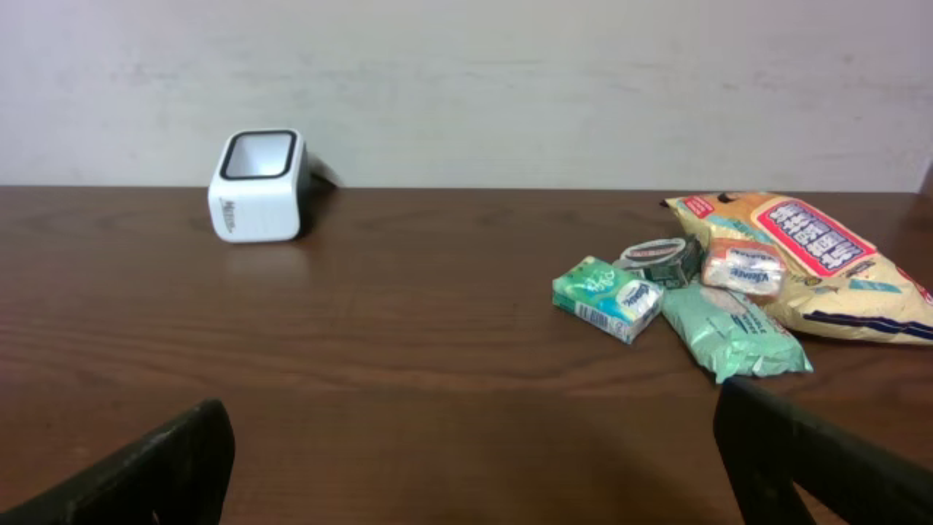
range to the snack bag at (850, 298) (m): 0.326
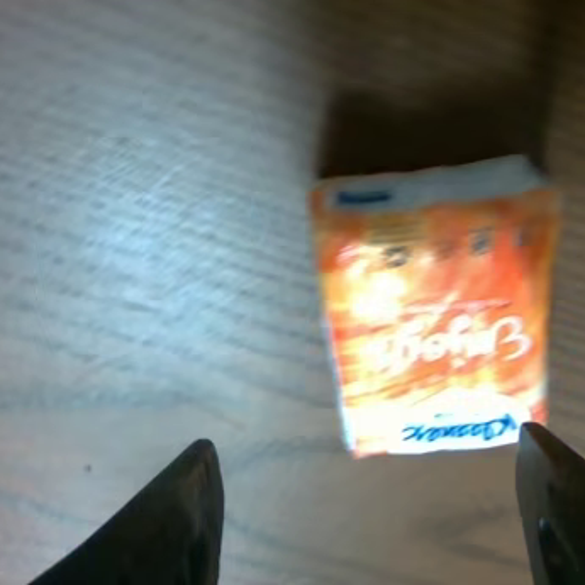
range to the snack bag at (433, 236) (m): 0.130
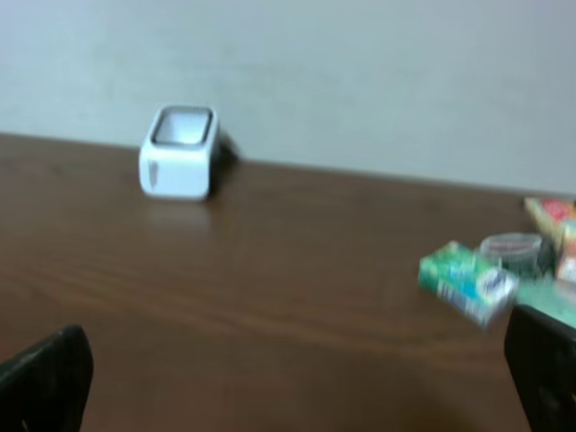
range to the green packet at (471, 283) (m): 0.360
